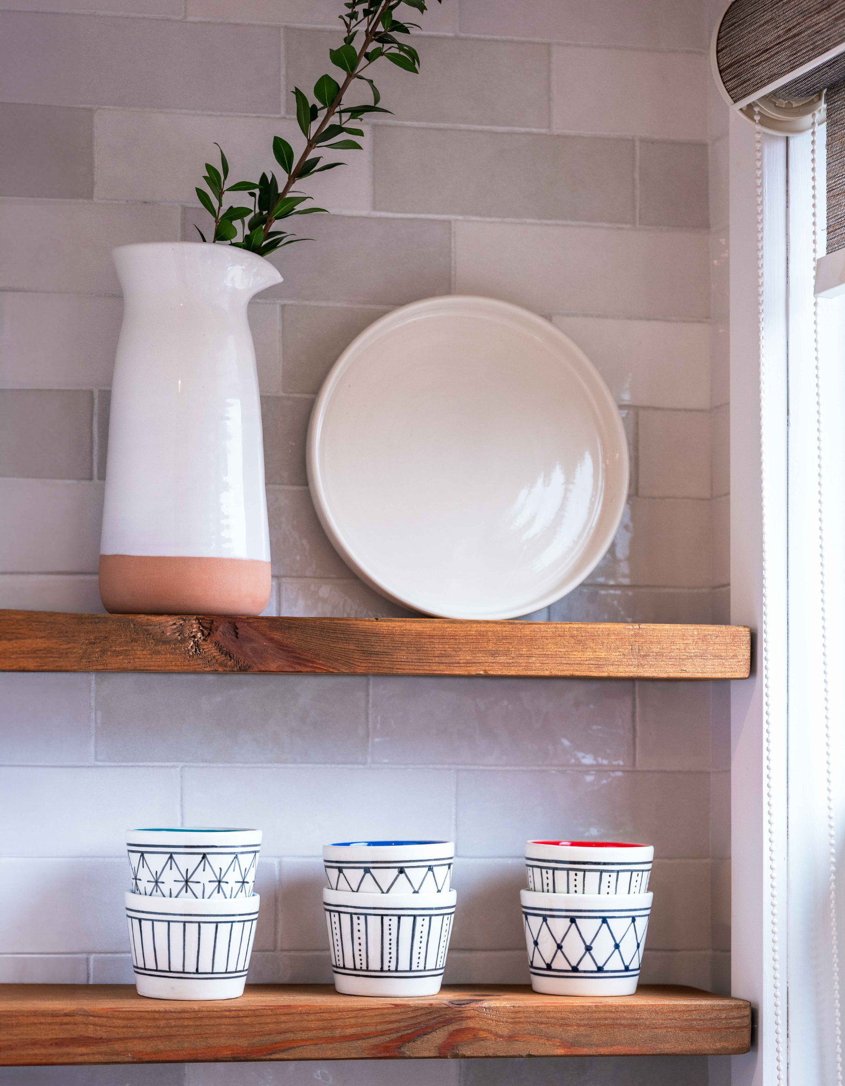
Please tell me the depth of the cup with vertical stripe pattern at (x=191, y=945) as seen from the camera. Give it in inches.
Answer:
47.1 in
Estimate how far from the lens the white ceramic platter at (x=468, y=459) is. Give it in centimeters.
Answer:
137.9 cm
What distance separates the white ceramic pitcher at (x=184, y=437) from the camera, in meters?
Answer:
1.242 m
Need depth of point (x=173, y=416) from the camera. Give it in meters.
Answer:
1.244 m
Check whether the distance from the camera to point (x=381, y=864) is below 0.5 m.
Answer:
Nope
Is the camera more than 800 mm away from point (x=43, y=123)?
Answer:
Yep
